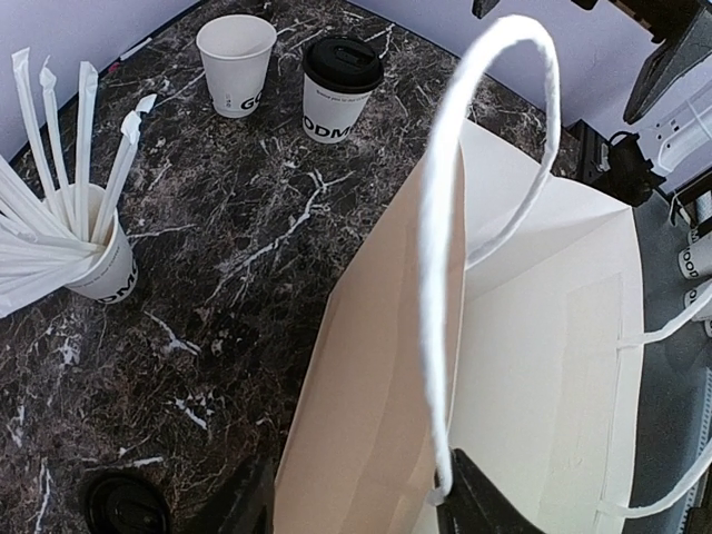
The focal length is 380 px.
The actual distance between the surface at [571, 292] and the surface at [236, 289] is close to 300 millimeters.
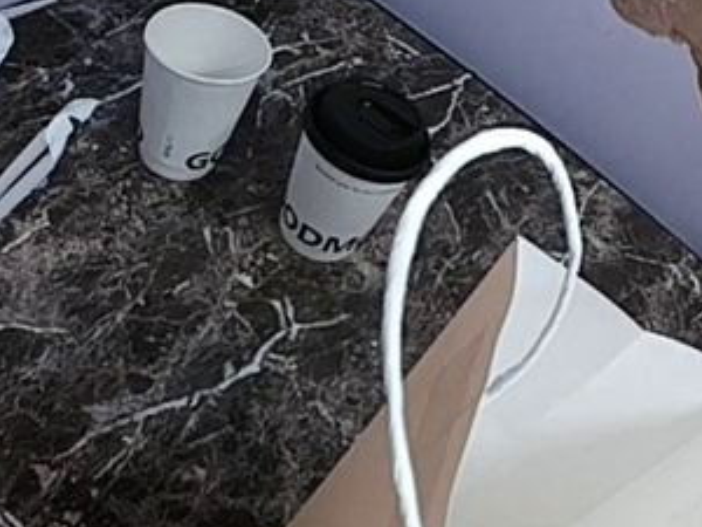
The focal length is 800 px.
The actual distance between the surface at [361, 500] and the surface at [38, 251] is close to 321 millimeters.
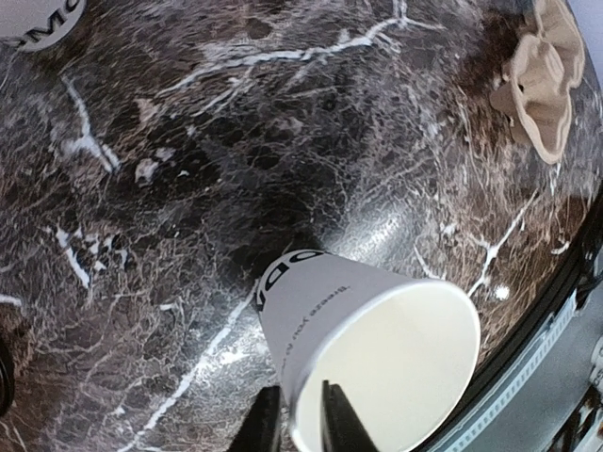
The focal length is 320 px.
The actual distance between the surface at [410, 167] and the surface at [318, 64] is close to 97 millimeters.
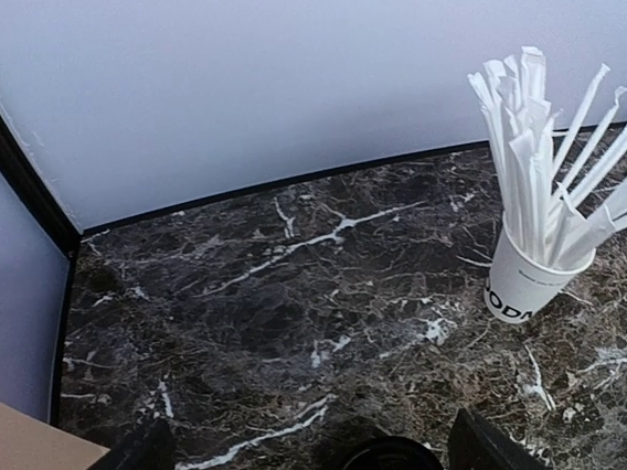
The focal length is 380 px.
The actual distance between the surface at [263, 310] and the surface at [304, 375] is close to 81 millimeters.
